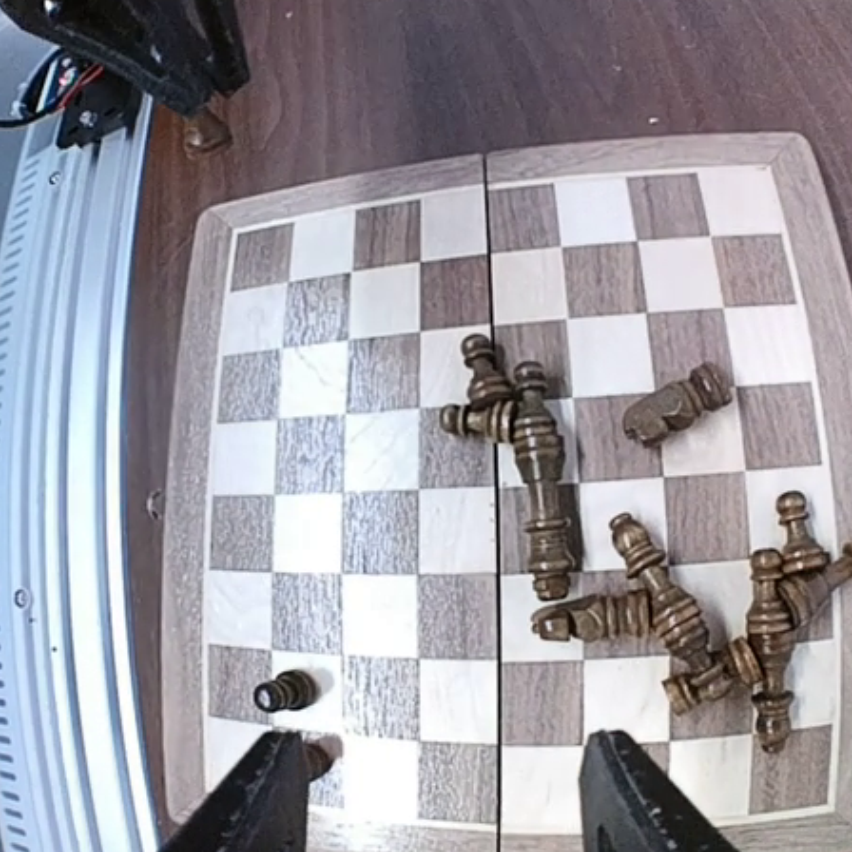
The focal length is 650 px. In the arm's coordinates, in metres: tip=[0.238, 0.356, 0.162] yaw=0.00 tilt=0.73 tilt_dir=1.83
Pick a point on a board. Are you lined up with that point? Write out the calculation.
Board: pixel (367, 523)
Where the gripper would land if lowered vertically: (525, 680)
Error right in the picture ≈ -0.056 m
Error up in the picture ≈ 0.058 m
Picture right, in the arm's axes = (cos(yaw), sin(yaw)) = (cos(0.00), sin(0.00)) = (1.000, 0.000)
Picture up, in the arm's axes = (-sin(yaw), cos(yaw)) = (0.000, 1.000)
Move = error right · picture right + error up · picture up = -0.056 · (1.000, 0.000) + 0.058 · (0.000, 1.000) = (-0.056, 0.058) m
New position = tip + move = (0.238, 0.356) + (-0.056, 0.058) = (0.182, 0.414) m
Length of the move = √((-0.056)² + 0.058²) = 0.081 m
Lined up (within 0.02 m)? 0.081 ≥ 0.02, so no
